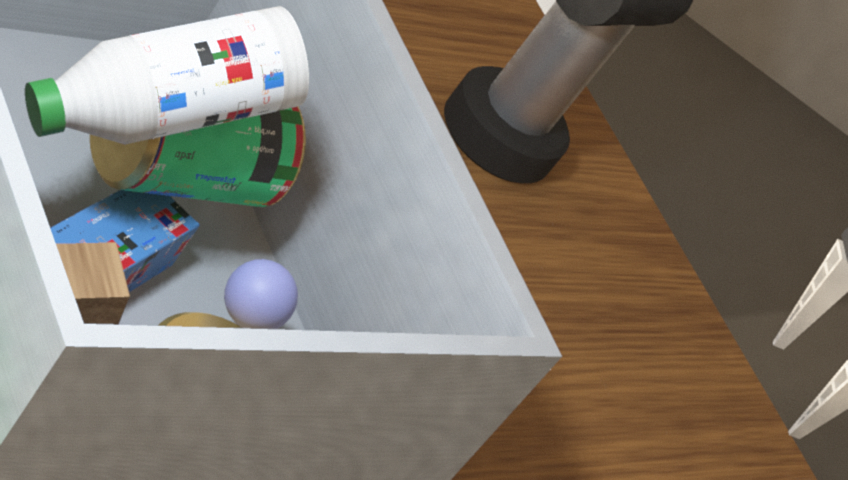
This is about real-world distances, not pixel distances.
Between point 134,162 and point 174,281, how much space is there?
0.331 feet

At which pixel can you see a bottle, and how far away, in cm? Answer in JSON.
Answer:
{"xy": [177, 79], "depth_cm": 107.9}

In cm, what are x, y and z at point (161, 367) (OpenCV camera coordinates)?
(-12.3, 6.0, 93.6)

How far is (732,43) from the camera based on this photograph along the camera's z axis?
3707mm

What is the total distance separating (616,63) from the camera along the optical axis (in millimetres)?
3447

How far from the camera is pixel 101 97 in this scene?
1.069 meters

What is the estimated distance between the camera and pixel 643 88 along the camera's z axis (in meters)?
3.439

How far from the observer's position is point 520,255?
1.424m

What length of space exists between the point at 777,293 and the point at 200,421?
233.9 cm

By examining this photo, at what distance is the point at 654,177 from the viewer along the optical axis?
3.264 metres

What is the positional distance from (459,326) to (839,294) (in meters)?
0.327

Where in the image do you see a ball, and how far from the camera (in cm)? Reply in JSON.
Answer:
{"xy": [261, 295], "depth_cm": 114.6}

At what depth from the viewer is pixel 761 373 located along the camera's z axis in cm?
304.9

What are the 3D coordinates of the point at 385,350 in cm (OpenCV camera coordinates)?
(-1.9, 5.5, 100.6)

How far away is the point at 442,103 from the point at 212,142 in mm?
376

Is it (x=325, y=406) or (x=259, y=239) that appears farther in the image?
(x=259, y=239)

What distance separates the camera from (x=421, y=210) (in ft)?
3.807

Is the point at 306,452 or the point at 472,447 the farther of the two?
the point at 472,447

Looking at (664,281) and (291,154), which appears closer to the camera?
(291,154)
